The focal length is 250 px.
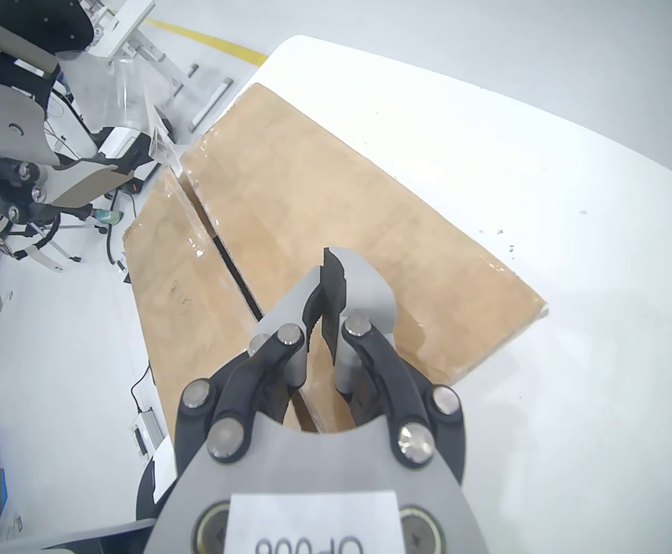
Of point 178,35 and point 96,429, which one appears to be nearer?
point 96,429

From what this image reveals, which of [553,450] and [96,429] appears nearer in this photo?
[553,450]

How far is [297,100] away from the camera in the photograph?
475 mm

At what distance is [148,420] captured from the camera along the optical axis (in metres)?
1.19

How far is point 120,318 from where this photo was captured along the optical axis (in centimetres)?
157.3

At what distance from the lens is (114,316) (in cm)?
161.1

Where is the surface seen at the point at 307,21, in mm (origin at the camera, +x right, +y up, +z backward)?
(-128, 1688, -1627)

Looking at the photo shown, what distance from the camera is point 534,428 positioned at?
0.21m

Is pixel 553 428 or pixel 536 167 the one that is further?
pixel 536 167

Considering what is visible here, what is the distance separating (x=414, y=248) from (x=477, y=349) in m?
0.06

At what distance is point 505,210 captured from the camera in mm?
266

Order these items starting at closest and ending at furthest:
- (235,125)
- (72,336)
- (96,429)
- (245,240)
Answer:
(245,240), (235,125), (96,429), (72,336)

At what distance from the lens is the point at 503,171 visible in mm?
278

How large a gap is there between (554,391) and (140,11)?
2.19 m

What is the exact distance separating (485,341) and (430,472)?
7.7 cm

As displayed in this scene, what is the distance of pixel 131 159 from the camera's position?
1.72 metres

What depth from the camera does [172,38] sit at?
8.777ft

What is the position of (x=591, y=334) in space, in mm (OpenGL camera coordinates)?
(240, -61, -207)

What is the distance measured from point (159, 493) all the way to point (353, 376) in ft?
3.27

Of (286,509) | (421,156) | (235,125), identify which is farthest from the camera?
(421,156)

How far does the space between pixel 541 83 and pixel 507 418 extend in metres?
1.25

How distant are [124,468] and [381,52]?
258.2 cm

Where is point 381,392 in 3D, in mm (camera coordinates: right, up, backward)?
(15, -35, -69)
